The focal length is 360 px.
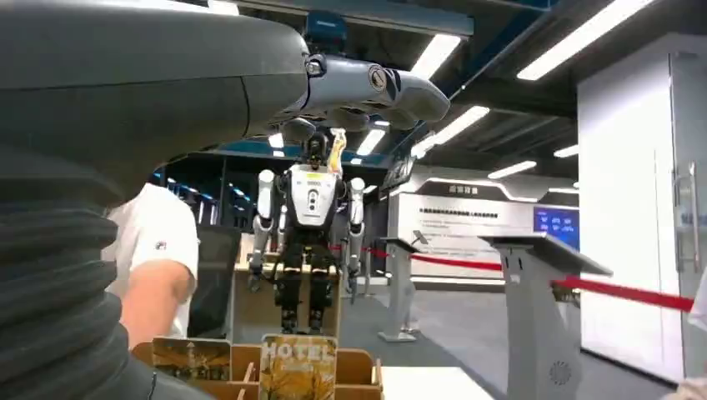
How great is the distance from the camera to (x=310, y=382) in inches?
9.06

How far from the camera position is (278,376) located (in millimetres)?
231

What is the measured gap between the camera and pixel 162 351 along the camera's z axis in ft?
0.747

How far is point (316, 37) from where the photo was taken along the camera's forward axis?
198.1 cm

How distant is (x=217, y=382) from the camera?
23.3 cm

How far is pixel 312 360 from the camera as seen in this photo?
231 millimetres

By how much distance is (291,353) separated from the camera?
0.758 feet
